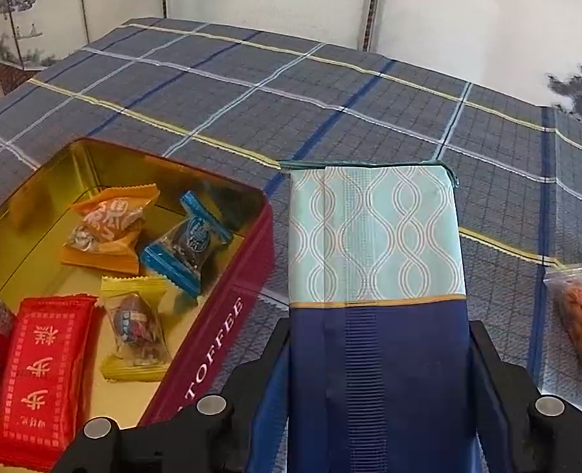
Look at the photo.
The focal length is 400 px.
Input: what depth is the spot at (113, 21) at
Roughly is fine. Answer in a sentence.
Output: The spot at (113, 21) sits about 37 inches away.
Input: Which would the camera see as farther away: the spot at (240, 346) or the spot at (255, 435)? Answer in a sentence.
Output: The farther one is the spot at (240, 346).
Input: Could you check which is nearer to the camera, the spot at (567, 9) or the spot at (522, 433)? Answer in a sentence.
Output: The spot at (522, 433) is in front.
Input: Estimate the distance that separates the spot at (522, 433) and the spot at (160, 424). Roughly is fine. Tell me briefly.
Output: About 3 inches, straight-line.
